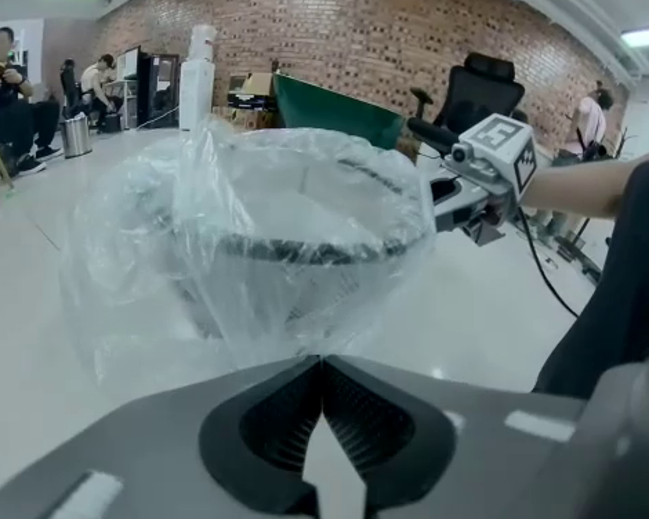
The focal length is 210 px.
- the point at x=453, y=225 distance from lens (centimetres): 21.6
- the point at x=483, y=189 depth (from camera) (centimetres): 20.0
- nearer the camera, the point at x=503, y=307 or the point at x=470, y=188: point at x=470, y=188
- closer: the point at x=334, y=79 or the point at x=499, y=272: point at x=499, y=272
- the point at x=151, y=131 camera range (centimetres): 190.8
